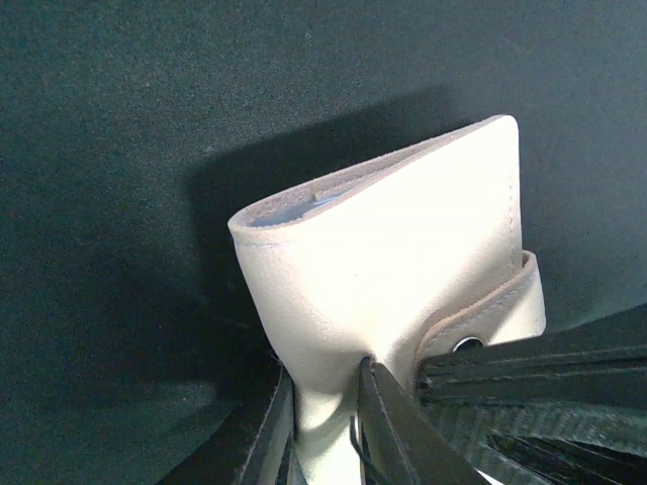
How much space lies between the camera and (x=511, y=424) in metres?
0.083

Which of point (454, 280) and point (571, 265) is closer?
point (454, 280)

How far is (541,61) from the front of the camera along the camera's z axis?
11.7cm

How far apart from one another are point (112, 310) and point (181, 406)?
0.027 m

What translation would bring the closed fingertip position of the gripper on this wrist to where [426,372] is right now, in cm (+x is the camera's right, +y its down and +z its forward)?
(2.4, -0.2, 0.0)

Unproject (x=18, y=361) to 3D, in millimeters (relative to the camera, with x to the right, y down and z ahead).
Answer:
(-56, 21, 72)

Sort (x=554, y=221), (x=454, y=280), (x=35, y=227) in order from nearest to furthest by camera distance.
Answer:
(x=35, y=227)
(x=454, y=280)
(x=554, y=221)

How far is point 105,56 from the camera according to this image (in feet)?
0.223

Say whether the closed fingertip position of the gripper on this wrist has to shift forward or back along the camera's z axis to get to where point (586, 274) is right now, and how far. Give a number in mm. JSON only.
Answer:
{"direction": "forward", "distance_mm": 56}

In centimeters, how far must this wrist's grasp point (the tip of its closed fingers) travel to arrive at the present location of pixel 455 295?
3.8

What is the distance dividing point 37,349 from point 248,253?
0.044 meters

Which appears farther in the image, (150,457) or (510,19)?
(510,19)

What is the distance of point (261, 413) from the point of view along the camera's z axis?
67 mm

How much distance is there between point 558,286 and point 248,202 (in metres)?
0.121

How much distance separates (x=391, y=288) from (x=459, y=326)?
25mm

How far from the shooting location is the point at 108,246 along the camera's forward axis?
74 mm

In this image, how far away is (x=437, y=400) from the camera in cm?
9.0

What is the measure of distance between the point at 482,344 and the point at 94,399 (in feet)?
0.302

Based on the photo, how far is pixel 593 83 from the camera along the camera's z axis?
0.130 metres

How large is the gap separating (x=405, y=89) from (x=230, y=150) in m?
0.047

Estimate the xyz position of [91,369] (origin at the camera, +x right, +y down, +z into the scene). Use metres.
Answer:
(-0.046, 0.025, 0.078)

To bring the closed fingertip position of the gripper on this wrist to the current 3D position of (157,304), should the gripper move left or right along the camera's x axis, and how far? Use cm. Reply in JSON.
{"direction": "left", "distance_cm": 3.5}

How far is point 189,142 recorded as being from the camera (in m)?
0.077

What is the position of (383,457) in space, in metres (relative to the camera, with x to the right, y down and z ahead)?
(0.010, 0.036, 0.067)

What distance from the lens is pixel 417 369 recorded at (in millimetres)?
98

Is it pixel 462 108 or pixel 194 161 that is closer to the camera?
pixel 194 161

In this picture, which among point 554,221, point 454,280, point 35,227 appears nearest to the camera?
point 35,227
